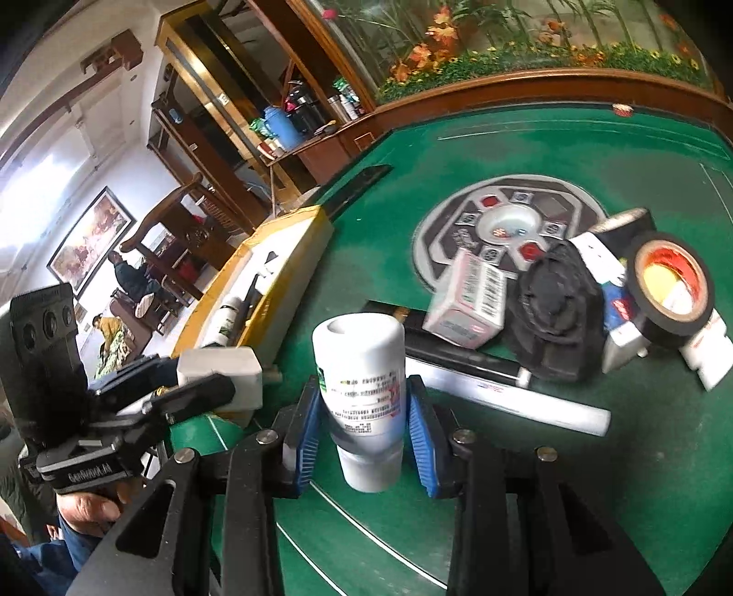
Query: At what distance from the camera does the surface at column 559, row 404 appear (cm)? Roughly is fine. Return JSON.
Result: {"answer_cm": 11}
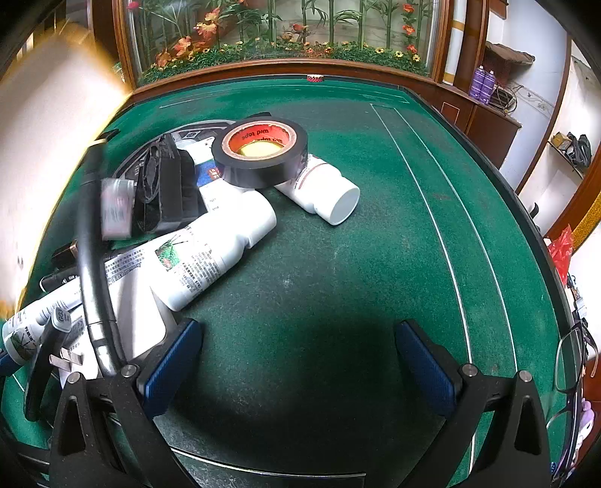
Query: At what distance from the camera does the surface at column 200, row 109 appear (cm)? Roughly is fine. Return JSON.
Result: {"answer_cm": 33}
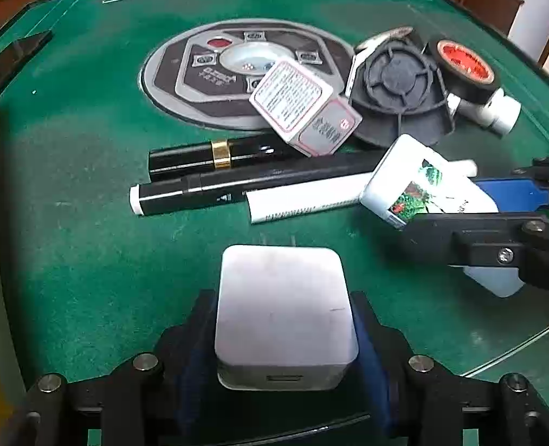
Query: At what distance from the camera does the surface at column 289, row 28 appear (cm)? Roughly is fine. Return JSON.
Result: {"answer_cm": 29}
